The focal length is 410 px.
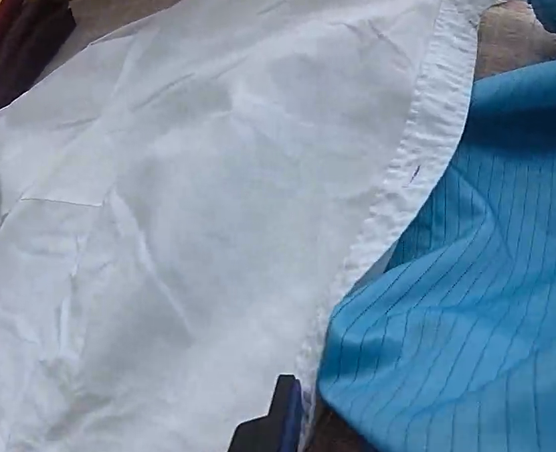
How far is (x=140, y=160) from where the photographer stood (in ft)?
0.593

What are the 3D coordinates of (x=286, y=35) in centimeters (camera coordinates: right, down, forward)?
(0.2, -9.2, 18.2)

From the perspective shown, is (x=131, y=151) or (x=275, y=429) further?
(x=131, y=151)

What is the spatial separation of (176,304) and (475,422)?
0.110 metres

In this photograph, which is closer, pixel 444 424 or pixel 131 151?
pixel 444 424

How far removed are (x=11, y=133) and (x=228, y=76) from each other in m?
0.199

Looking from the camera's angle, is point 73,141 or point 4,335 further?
point 73,141

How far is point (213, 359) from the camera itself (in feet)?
0.439

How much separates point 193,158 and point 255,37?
0.079 meters

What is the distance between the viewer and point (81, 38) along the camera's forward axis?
34.2cm

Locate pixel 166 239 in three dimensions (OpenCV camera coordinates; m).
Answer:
(-0.042, 0.004, 0.151)

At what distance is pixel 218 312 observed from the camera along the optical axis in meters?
0.139

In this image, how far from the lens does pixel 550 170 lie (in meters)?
0.133

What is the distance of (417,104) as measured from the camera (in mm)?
143

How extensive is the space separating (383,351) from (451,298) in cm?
3.3

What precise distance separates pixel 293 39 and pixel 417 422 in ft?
0.537

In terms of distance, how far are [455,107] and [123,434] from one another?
0.175 metres

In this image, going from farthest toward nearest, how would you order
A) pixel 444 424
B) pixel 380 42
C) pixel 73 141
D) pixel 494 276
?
pixel 73 141 > pixel 380 42 > pixel 494 276 > pixel 444 424

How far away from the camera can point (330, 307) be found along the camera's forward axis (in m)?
0.122

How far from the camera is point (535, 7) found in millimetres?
145

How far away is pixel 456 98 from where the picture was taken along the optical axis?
0.461ft

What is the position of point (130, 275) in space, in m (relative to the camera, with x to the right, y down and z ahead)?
(-0.058, 0.018, 0.152)

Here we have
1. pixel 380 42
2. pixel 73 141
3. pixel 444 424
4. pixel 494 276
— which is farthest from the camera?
pixel 73 141
